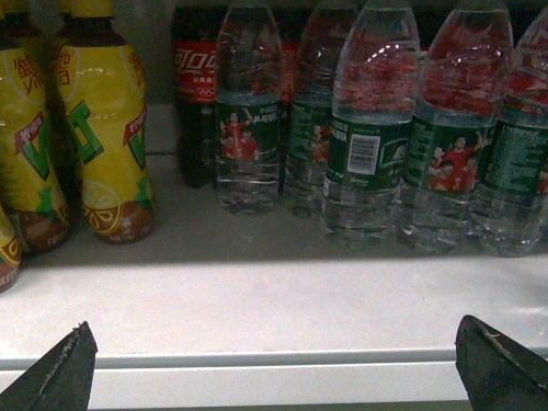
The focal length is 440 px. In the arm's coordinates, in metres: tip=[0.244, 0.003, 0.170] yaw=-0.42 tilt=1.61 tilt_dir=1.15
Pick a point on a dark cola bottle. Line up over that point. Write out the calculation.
Dark cola bottle: pixel (193, 94)
Spot straight below the gripper: below the image
Gap right in the image ≈ -0.051 m
Gap up in the image ≈ 0.398 m
Image right, in the arm's axes = (cos(yaw), sin(yaw)) = (cos(-0.42), sin(-0.42)) = (0.913, -0.408)
Image up, in the arm's axes = (-sin(yaw), cos(yaw)) = (0.408, 0.913)
Move = gap right × image right + gap up × image up = -0.051 × (0.913, -0.408) + 0.398 × (0.408, 0.913) = (0.116, 0.384) m
Target = tip + move = (0.244, 0.003) + (0.116, 0.384) = (0.360, 0.387) m
Distance to move = √(0.116² + 0.384²) = 0.401 m
Already lined up (within 0.02 m)? 0.401 ≥ 0.02, so no
